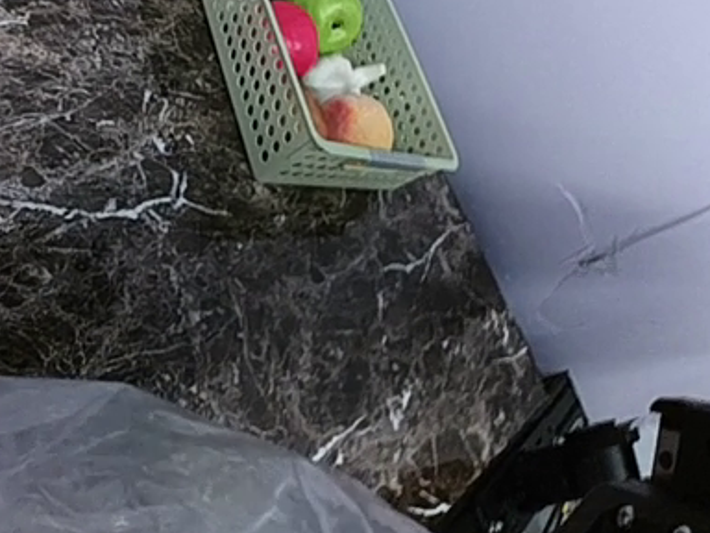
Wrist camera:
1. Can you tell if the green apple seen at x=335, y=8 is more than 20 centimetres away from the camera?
Yes.
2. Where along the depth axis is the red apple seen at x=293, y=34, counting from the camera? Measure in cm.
52.6 centimetres.
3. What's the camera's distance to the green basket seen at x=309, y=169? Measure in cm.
52.7 centimetres.
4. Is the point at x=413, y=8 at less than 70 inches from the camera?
Yes.
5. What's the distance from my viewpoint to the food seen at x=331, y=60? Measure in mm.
596 millimetres.
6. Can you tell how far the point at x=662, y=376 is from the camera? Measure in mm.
730 millimetres.
